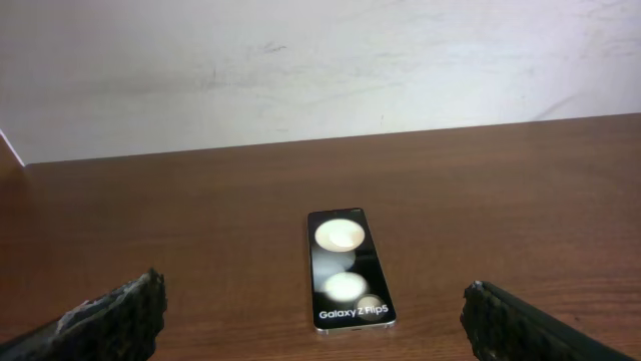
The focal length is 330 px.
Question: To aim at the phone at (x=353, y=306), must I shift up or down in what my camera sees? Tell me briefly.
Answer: Down.

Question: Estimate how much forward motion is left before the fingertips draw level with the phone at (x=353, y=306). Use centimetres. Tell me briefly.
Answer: 13.9 cm from the fingertips.

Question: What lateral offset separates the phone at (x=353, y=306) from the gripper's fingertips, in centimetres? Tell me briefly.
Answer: Estimate: 2.9 cm to the right.

